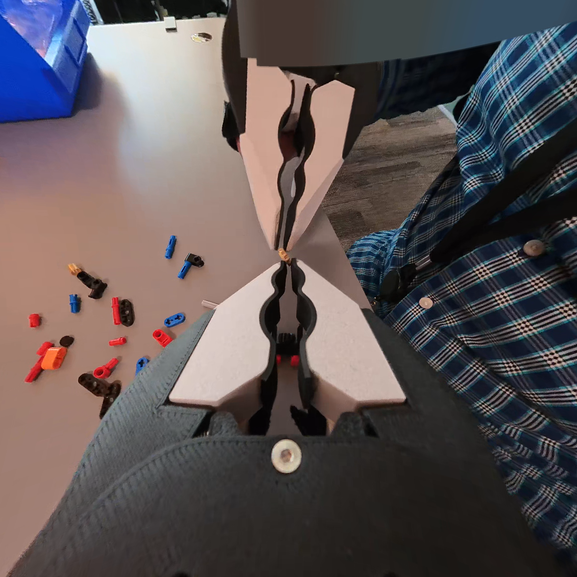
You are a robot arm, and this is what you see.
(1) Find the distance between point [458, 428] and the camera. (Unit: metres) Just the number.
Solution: 0.057
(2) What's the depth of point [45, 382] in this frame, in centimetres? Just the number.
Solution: 17.5
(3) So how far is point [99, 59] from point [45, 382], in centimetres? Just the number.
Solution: 47.9
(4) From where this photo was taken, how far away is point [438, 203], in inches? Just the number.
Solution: 8.8
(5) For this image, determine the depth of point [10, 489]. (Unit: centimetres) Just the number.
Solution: 14.8
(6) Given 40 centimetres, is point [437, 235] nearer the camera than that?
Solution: yes
